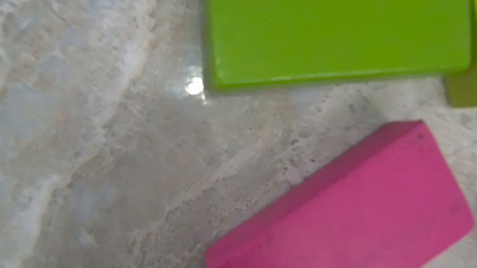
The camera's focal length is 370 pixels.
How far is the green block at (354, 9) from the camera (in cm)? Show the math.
Physical size ≈ 6.0 cm
Endpoints: (207, 15), (469, 5)
Size in the image = sqrt((469 - 207)^2 + (15 - 5)^2) = 262 px
Depth = focal length * physical size / size in the image = 370 * 6.0 / 262 = 8.5 cm
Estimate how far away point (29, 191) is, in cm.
9.3
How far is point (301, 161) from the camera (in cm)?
9.9
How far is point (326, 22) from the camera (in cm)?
8.2
